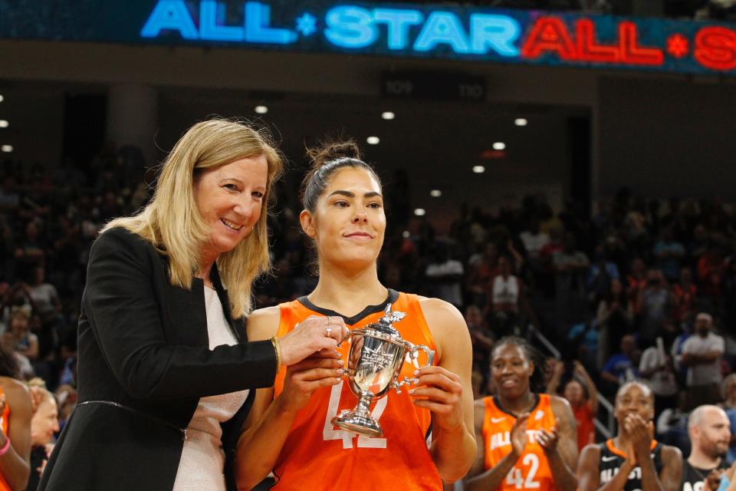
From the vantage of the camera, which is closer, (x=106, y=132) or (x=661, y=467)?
(x=661, y=467)

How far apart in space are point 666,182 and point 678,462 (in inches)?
510

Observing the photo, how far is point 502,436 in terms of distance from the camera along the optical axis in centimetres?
582

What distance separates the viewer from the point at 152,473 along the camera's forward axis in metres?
2.31

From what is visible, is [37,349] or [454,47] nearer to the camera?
[37,349]

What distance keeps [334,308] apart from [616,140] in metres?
15.5

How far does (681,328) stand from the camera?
39.6 feet

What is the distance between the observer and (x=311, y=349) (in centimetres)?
233

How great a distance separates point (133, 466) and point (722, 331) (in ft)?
38.3

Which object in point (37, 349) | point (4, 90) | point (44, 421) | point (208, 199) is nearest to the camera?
point (208, 199)

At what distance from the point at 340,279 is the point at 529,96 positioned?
14.1 metres

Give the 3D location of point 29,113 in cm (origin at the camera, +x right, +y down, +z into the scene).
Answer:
(-610, -238, 1789)

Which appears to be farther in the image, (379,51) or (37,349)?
(379,51)

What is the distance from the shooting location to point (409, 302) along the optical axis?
2926 millimetres

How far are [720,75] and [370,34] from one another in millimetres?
5391

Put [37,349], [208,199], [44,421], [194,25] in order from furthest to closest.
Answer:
1. [194,25]
2. [37,349]
3. [44,421]
4. [208,199]

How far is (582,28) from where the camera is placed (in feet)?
48.9

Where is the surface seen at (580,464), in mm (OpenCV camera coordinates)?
(1290, 1327, 6016)

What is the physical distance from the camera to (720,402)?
10.5 metres

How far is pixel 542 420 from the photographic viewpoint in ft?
19.4

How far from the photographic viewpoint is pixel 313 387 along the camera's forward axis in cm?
244

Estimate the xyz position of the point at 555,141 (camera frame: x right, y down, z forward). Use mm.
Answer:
(3581, -1984, 18953)

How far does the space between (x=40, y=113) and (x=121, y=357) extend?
662 inches
